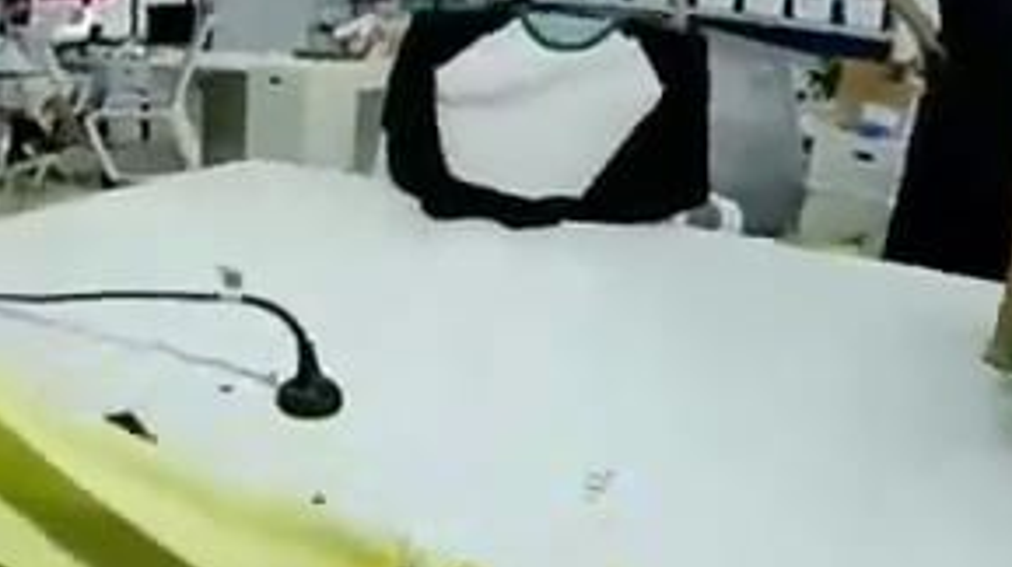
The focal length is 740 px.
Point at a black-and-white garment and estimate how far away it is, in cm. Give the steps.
Position in the image: (520, 124)
Edge pixels: (386, 119), (705, 119)
Apparent size = 705 - 386 = 319 px
Actual size ≈ 44.3 cm
Distance = focal length * actual size / apparent size = 740 * 44.3 / 319 = 102.8 cm
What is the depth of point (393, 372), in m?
0.464
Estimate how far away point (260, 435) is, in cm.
38.1
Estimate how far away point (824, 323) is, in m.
0.572
